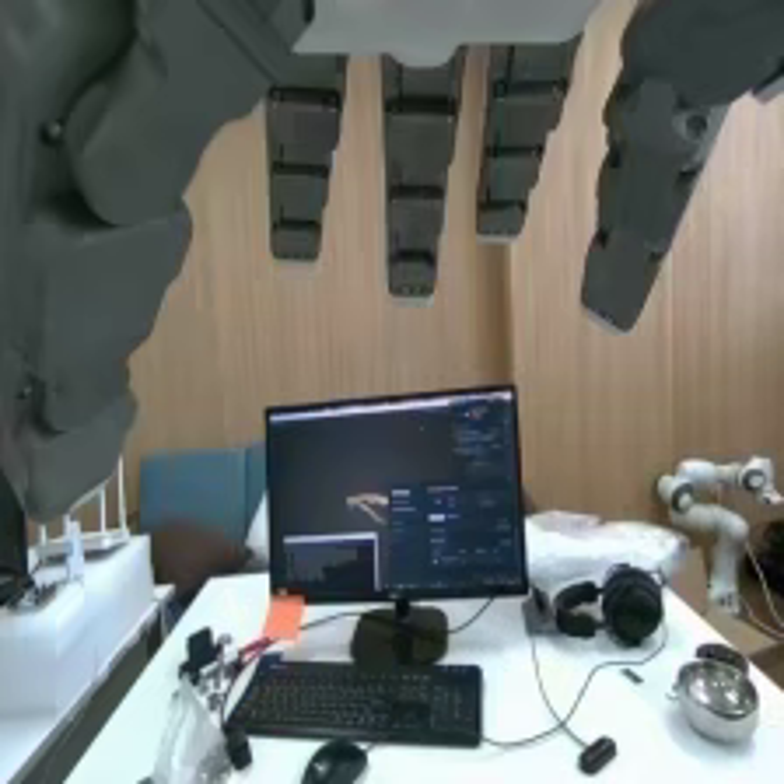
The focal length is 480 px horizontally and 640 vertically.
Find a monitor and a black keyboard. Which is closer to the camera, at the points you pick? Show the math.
Monitor: pixel (397, 498), depth ≈ 100.4 cm
Black keyboard: pixel (358, 701), depth ≈ 84.7 cm
Depths: 84.7 < 100.4
Answer: black keyboard
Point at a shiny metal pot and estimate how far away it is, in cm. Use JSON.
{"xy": [719, 698], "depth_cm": 74.0}
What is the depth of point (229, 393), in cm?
266.0
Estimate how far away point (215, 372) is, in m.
2.65
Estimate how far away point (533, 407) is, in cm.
249.1
